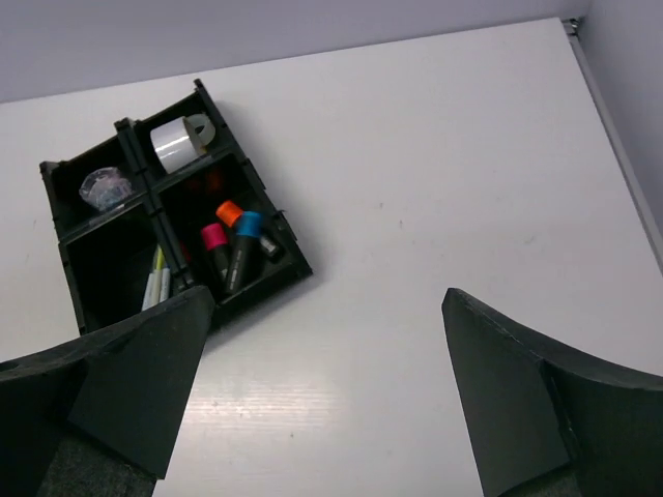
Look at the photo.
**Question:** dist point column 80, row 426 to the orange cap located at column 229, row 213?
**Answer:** 0.457m

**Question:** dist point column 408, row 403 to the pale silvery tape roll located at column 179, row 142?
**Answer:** 0.402m

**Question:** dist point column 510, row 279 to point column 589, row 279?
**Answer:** 0.082m

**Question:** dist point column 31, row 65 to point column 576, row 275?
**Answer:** 0.872m

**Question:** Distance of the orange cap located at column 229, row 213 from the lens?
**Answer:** 0.518m

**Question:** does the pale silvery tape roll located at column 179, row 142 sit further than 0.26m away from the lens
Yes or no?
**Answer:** yes

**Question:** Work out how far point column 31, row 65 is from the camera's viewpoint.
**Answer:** 0.671m

